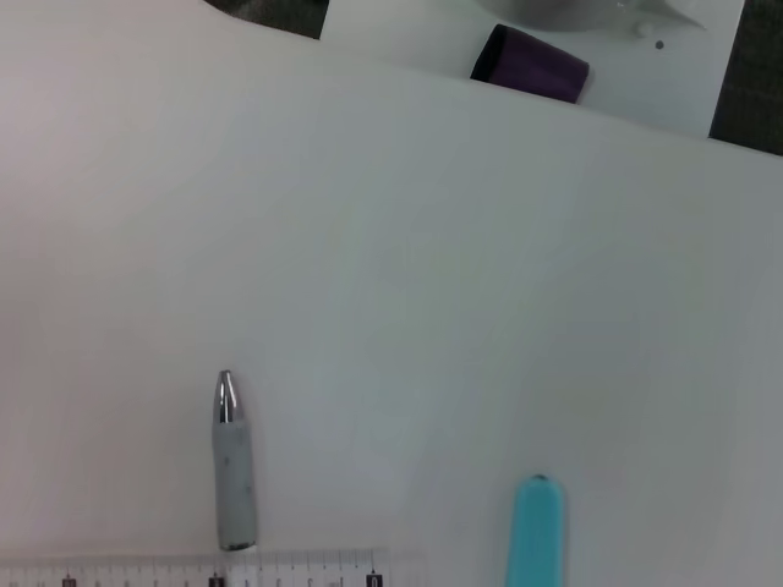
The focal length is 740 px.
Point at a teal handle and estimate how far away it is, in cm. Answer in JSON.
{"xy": [536, 522], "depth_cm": 24.1}
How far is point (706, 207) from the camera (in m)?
0.243
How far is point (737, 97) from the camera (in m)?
1.174
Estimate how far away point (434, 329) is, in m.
0.245
